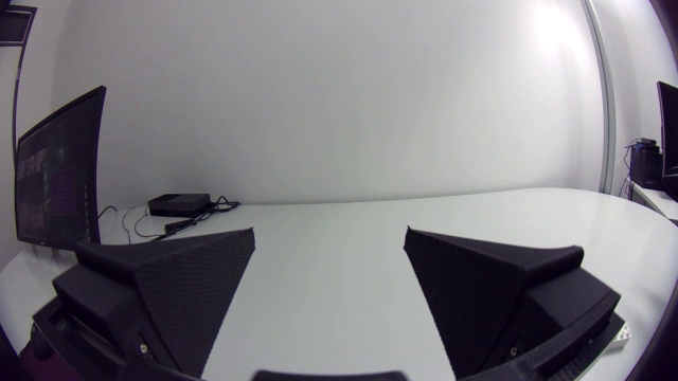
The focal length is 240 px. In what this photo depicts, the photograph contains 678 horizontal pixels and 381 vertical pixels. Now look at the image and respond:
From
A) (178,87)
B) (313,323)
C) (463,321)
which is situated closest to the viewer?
(463,321)

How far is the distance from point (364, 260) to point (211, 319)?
40.5cm

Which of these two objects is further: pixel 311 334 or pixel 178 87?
pixel 178 87

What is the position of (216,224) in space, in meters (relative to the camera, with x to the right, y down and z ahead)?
(-0.332, 0.158, 0.655)

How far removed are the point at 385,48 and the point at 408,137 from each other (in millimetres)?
305

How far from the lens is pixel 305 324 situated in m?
0.278

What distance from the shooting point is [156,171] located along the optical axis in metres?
0.842

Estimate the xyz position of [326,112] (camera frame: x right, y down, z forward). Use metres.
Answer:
(-0.003, -0.190, 0.758)

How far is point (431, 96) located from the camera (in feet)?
2.356

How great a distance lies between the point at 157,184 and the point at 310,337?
0.950 metres

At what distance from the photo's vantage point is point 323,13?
0.679m

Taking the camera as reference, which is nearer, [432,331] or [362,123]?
[432,331]

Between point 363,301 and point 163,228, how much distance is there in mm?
639

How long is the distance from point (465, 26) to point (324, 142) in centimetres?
67.5

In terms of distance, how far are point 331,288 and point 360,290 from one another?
0.048 m

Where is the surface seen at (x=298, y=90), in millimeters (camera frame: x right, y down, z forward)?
(-95, -264, 746)

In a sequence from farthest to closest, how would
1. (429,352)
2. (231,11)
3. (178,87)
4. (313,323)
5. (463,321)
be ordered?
(178,87), (231,11), (313,323), (429,352), (463,321)

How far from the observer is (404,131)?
29.58 inches

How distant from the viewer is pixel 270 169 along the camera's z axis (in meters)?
0.814

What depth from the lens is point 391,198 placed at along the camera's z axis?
0.804 m

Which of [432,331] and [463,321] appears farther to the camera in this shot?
[432,331]

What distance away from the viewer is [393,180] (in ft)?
2.591

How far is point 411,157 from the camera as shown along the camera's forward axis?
767 millimetres
